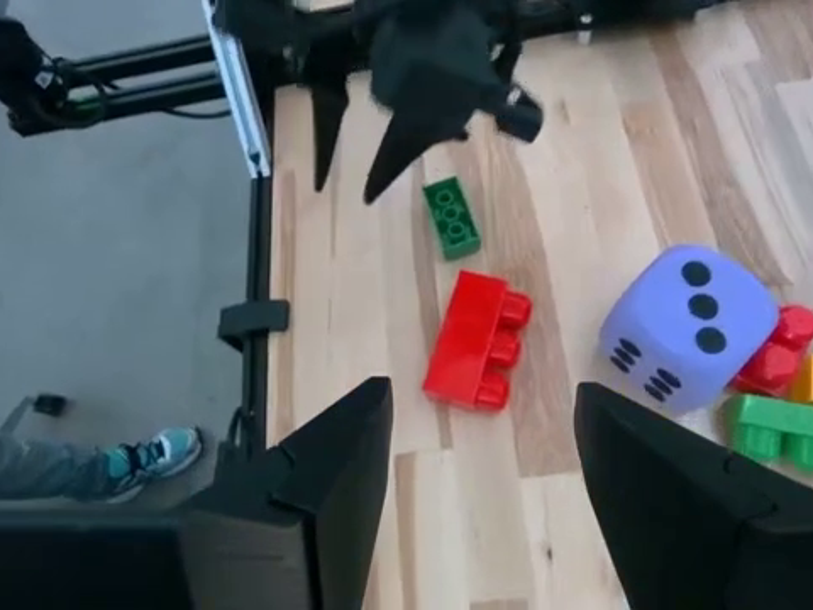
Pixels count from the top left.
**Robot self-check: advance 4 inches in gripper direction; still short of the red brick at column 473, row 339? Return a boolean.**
True

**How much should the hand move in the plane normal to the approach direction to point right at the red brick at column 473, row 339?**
Right 0.7 inches, down 4.0 inches

